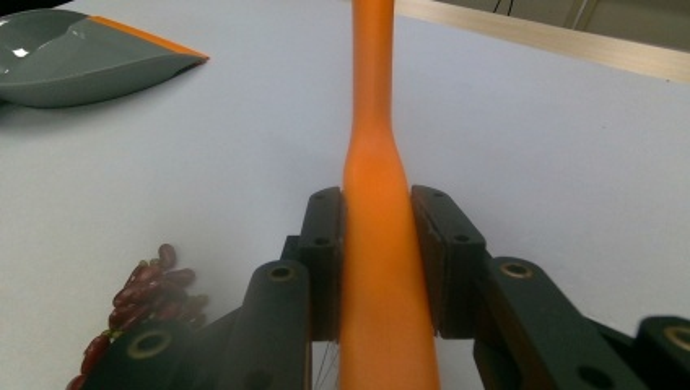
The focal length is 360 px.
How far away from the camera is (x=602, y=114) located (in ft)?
0.778

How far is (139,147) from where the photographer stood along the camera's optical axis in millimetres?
237

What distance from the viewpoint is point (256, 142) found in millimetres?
235

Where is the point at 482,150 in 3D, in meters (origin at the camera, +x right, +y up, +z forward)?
(0.086, 0.027, 0.220)

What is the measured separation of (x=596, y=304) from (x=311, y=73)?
0.794 ft

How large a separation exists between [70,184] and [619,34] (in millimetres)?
1454

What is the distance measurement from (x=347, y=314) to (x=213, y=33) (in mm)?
353

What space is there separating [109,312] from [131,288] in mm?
14

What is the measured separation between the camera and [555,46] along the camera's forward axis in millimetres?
336

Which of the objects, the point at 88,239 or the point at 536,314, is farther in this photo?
the point at 88,239

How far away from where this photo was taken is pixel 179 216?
0.641 ft

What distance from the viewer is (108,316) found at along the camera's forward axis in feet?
0.521

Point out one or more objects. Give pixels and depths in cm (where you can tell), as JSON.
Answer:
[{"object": "dustpan", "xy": [80, 56], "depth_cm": 32.3}, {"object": "handle", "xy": [375, 122]}, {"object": "beans", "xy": [139, 299], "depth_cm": 15.7}]

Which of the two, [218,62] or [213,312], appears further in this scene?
[218,62]

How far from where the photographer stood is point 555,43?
341 mm

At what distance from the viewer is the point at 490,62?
0.943 ft

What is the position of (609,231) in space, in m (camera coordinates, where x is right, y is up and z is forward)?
(0.134, -0.019, 0.177)

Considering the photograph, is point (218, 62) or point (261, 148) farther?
point (218, 62)
